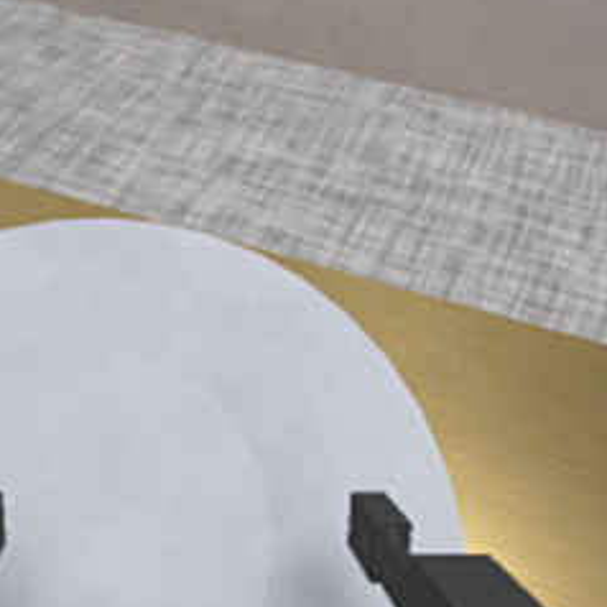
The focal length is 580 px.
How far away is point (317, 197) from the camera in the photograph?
0.989ft

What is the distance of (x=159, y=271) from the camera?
0.792 ft

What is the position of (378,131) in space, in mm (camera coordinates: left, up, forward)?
(-35, 88, 335)

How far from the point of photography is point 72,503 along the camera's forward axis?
0.188m

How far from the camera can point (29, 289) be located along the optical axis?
233 mm

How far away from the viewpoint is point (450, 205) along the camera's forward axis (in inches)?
11.98

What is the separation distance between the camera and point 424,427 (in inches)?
8.01

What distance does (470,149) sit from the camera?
33.0 cm

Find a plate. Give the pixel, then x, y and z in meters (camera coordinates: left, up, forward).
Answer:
[108, 455], at (0.073, -0.056, 0.200)

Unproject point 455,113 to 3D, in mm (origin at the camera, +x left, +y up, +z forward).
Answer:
(-75, 98, 347)

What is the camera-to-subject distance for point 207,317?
0.234 meters
